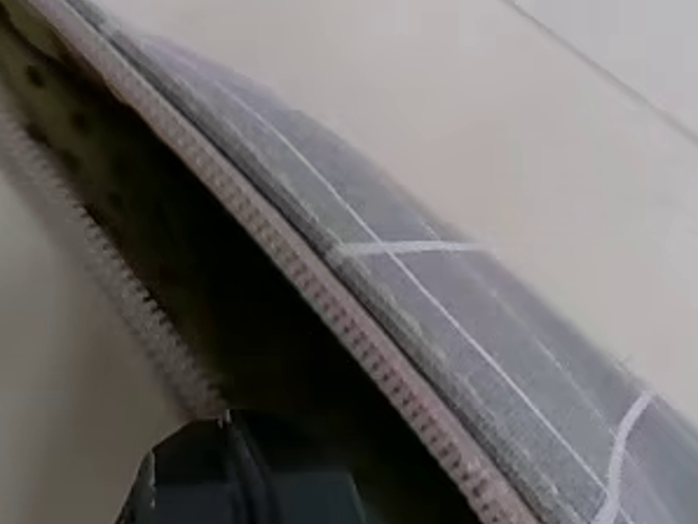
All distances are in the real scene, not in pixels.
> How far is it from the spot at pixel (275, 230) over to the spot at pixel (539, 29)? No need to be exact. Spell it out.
Two hundred ninety-five millimetres
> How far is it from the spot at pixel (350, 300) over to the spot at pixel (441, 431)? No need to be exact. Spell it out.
Fourteen millimetres
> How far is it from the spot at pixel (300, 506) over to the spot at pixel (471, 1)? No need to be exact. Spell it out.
Three hundred sixteen millimetres
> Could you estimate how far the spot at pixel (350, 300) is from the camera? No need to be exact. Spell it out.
Eighty-two millimetres
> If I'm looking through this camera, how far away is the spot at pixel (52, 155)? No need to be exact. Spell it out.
Ninety-eight millimetres
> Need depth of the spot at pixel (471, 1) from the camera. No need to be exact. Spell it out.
Three hundred sixty-one millimetres
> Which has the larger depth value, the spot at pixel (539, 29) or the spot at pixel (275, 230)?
The spot at pixel (539, 29)
